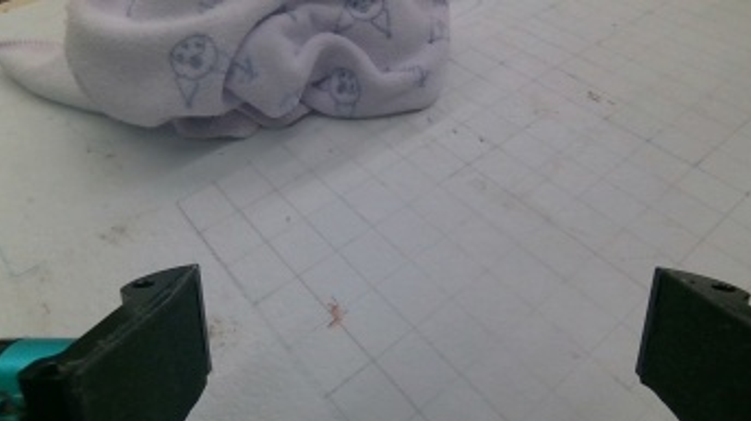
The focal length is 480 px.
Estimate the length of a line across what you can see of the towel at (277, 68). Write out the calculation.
Actual span ≈ 25.9 cm
Edges: (3, 68), (444, 68)
Apparent span = 444 − 3 = 441 px
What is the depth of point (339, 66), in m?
0.232
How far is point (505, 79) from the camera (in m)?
0.268
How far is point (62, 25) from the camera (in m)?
0.324
